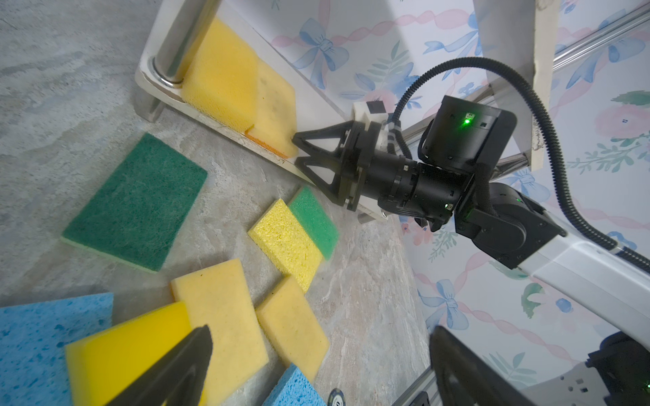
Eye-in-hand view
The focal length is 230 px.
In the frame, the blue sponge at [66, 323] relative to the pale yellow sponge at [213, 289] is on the left.
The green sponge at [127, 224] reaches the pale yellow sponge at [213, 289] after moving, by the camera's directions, 5.7 cm right, 6.6 cm down and 3.9 cm forward.
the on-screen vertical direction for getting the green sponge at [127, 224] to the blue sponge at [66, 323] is down
